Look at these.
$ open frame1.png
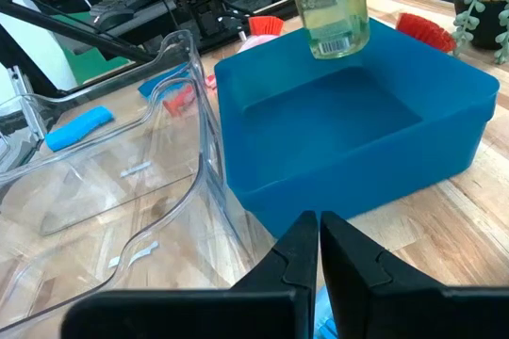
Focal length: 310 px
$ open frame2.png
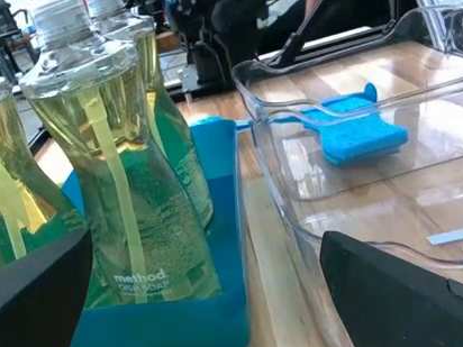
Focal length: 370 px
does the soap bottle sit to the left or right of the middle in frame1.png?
right
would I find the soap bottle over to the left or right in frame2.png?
left
